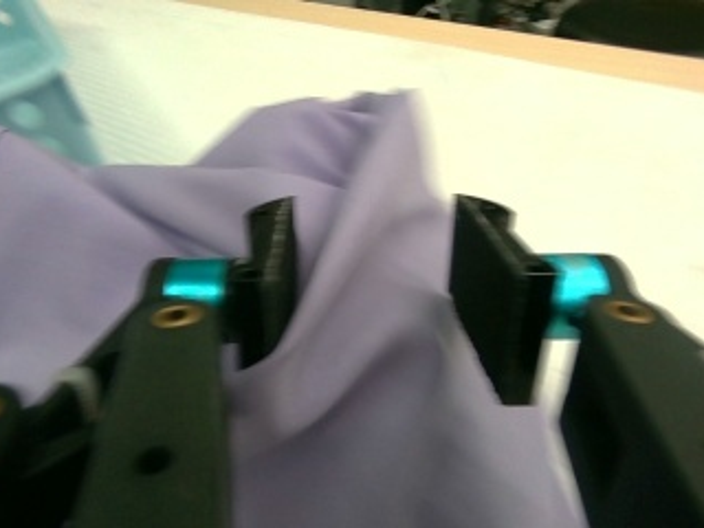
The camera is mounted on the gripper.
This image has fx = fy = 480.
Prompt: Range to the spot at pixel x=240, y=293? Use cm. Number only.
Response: 8.7

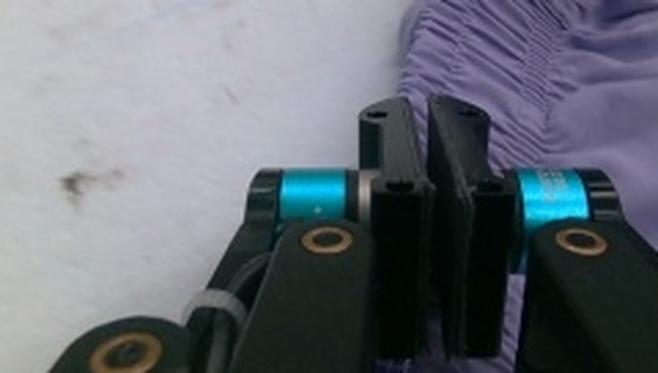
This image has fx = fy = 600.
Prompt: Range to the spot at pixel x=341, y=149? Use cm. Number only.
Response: 14.2

